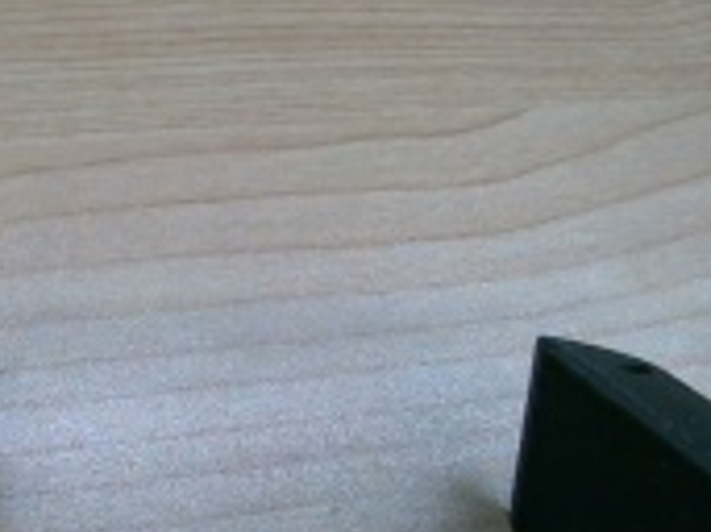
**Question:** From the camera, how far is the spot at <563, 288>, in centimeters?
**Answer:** Close to 13.6 cm.

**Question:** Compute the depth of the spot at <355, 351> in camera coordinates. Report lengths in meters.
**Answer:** The camera is 0.124 m from the spot at <355, 351>.

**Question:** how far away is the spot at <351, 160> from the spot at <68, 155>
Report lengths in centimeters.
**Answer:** The distance is about 4.3 cm.

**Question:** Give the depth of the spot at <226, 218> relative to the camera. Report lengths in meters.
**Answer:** 0.131 m, roughly.

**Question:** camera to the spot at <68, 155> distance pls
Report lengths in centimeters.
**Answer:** Its depth is about 13.2 cm.

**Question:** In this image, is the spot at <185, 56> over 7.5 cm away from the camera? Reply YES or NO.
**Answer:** YES

